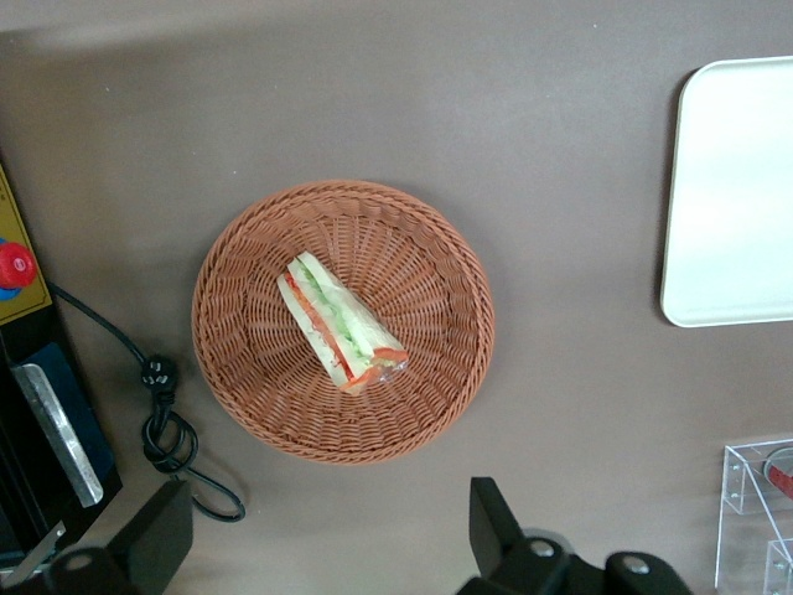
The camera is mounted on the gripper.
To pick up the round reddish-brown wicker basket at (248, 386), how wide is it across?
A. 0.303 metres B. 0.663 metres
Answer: A.
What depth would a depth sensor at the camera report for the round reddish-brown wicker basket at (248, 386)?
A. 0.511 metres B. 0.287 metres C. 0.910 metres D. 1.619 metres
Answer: A.
